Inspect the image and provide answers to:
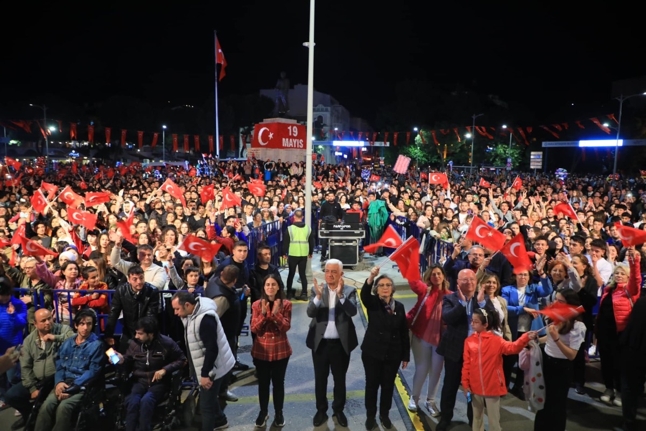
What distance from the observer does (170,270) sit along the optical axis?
6.45 meters

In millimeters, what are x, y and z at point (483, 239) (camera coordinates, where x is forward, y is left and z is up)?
(7102, -2373, -354)

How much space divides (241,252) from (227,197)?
6.09 m

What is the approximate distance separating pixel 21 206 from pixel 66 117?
191ft

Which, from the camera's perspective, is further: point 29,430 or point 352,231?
point 352,231

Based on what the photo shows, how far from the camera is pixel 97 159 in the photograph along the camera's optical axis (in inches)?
2331

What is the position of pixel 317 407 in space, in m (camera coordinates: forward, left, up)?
(5.12, 0.06, -2.04)

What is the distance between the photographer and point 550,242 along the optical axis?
786cm

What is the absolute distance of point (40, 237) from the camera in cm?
911

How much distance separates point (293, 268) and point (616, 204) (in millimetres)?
9497

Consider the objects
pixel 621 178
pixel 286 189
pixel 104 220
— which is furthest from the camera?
pixel 621 178

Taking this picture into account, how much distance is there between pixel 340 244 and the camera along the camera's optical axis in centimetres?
1149

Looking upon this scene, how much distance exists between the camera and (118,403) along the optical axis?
5023 millimetres

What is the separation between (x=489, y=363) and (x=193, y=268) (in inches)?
142

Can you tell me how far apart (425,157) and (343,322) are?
162ft

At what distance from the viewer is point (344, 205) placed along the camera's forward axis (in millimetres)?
14195

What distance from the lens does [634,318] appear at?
5.16 meters

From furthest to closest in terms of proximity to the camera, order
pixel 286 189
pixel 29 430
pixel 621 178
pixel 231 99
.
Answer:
1. pixel 231 99
2. pixel 621 178
3. pixel 286 189
4. pixel 29 430

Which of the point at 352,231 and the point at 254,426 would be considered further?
the point at 352,231

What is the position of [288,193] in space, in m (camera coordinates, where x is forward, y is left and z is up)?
(17.08, 1.21, 0.79)

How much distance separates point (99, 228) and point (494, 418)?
350 inches

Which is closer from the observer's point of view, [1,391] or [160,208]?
[1,391]

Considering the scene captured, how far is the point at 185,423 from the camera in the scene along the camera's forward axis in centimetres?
512
